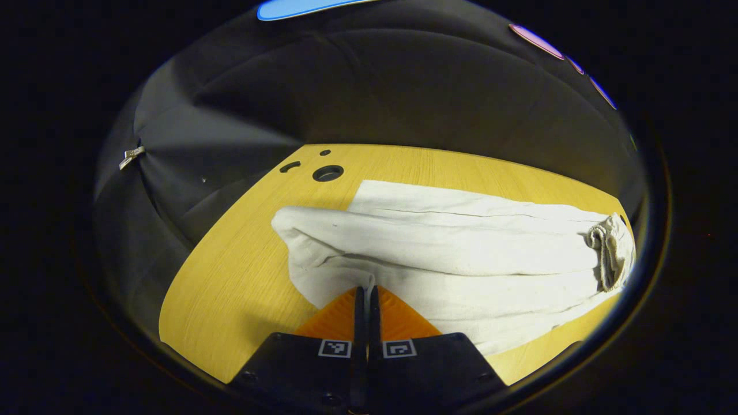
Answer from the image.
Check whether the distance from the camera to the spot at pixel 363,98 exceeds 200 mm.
yes
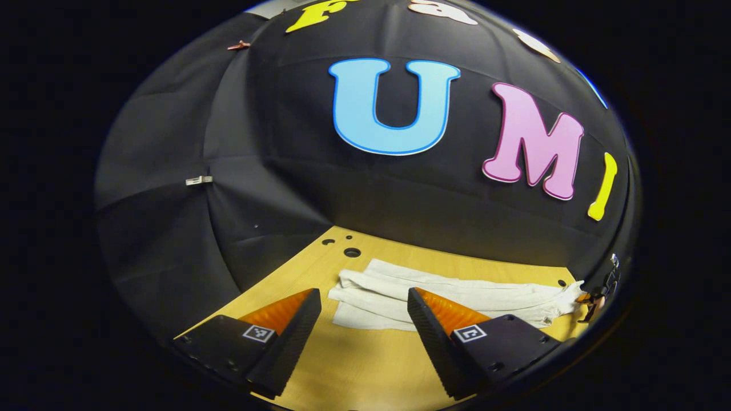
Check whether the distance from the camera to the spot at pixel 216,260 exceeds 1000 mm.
no
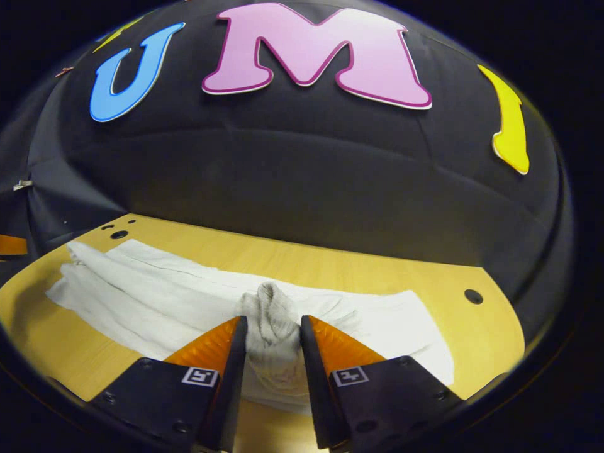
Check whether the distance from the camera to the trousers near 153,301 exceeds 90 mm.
yes
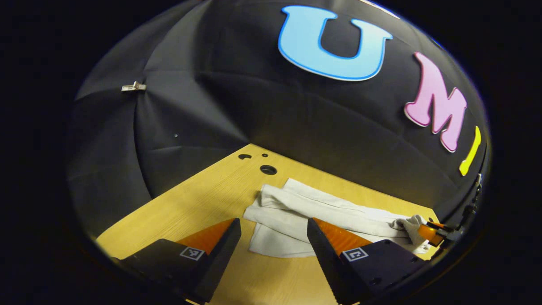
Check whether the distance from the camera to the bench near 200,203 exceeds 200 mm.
yes
